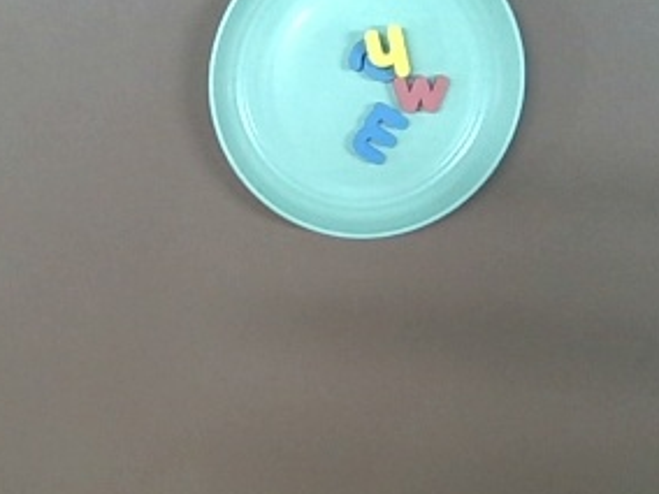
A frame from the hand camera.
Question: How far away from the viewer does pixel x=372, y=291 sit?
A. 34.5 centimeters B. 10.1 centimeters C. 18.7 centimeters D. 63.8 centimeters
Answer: D

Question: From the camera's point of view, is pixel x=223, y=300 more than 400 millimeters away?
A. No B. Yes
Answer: B

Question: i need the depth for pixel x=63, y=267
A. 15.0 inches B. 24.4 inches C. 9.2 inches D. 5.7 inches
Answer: B

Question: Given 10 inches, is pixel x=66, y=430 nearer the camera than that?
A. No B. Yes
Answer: A

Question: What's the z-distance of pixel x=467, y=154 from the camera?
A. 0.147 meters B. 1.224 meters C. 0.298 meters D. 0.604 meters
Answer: D

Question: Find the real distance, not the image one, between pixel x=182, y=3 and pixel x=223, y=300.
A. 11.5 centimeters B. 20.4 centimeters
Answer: B

